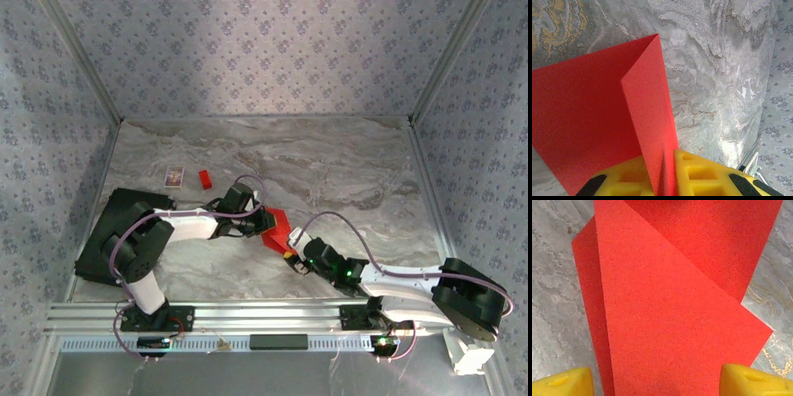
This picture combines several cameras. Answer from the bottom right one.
wrist-cam end effector alignment to the red paper sheet near (667, 316)	Right by 0.5 cm and up by 0.8 cm
distance from camera to the red paper sheet near (667, 316)	11.2 cm
